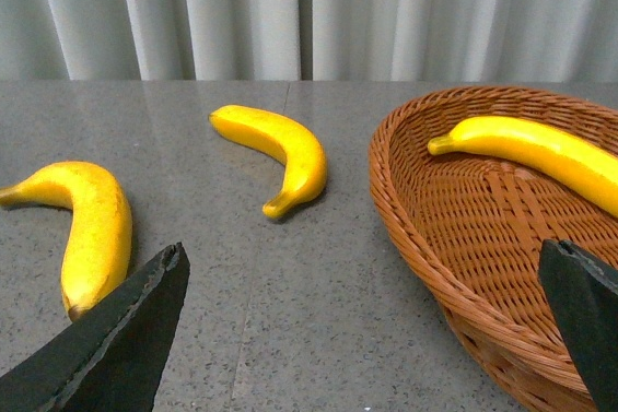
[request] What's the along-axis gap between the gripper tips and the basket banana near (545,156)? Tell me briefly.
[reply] That'd be 25.1 centimetres.
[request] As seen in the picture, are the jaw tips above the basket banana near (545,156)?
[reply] No.
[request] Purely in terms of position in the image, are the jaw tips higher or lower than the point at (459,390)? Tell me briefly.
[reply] In the image, the jaw tips appear higher than the point at (459,390).
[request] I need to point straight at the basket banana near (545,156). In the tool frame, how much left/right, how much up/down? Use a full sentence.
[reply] It's 19.1 centimetres to the right and 12.1 centimetres down in the gripper's frame.
